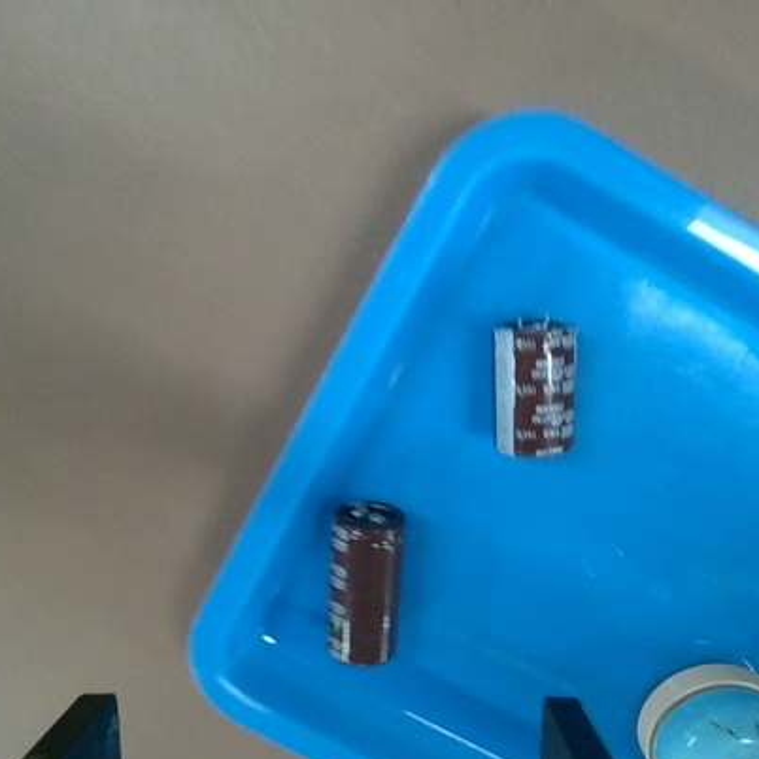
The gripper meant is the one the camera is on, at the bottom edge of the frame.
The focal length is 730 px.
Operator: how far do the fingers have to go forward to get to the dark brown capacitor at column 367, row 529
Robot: 11.5 cm
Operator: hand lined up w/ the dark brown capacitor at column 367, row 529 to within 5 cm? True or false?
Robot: True
